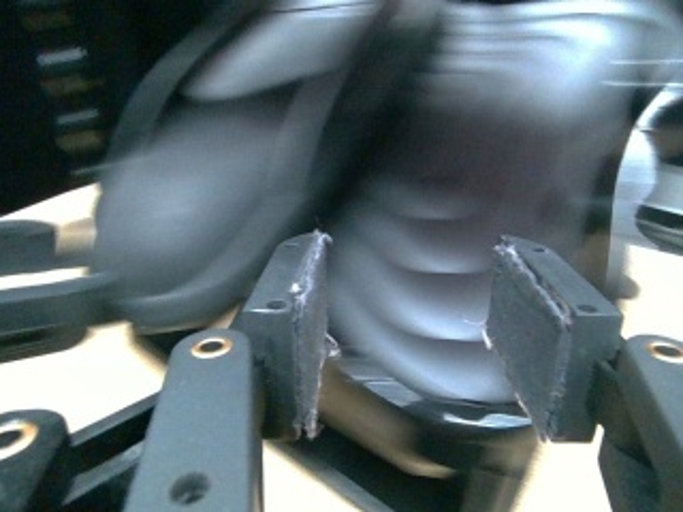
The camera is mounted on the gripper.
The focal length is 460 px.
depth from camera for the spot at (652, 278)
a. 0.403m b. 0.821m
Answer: a
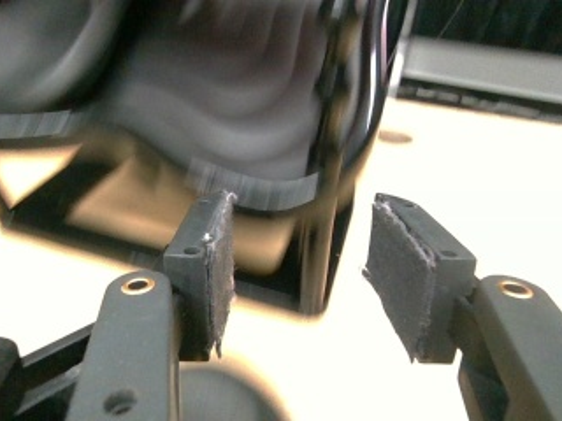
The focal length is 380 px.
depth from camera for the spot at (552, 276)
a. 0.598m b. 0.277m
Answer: b
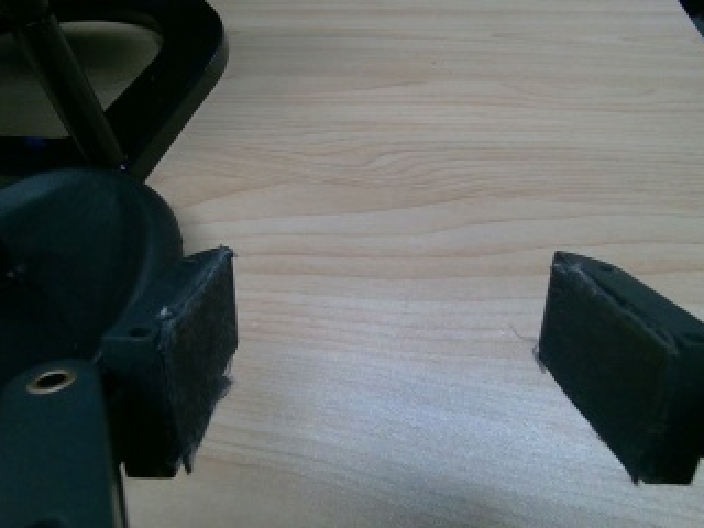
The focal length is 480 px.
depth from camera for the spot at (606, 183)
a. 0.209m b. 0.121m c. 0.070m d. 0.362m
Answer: a
